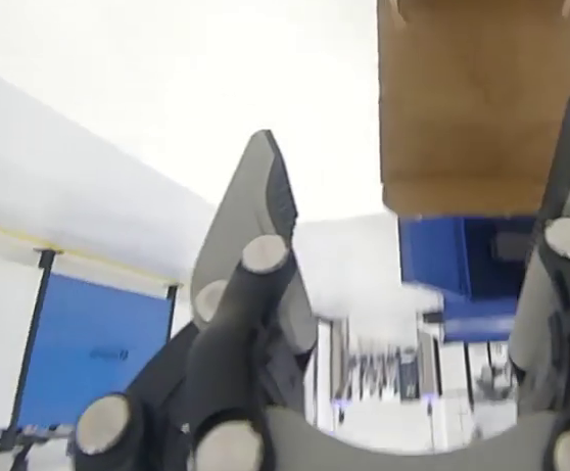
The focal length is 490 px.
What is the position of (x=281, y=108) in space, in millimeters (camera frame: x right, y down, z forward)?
(-1, -103, 400)

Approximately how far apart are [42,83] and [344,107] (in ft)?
0.747

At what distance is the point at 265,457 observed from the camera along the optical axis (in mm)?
68

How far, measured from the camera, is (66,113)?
0.424 m

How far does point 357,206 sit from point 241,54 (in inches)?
13.13

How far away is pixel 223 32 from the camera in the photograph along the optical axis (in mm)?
310

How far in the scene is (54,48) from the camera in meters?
0.339

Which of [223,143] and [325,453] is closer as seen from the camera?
[325,453]

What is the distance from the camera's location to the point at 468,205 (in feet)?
0.493

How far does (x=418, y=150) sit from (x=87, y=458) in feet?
0.371

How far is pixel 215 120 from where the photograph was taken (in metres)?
0.423

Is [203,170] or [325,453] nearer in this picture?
[325,453]

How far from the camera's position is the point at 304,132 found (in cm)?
43.8

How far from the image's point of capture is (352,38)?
0.999 feet

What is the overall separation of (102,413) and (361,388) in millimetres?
5932

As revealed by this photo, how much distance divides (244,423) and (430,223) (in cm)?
79.1

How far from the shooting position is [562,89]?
0.138 meters

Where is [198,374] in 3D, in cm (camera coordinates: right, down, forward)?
(-1.2, 2.0, 8.2)

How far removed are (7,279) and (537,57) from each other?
11.342 feet

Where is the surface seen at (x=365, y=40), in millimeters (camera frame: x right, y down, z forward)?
(53, -128, 305)
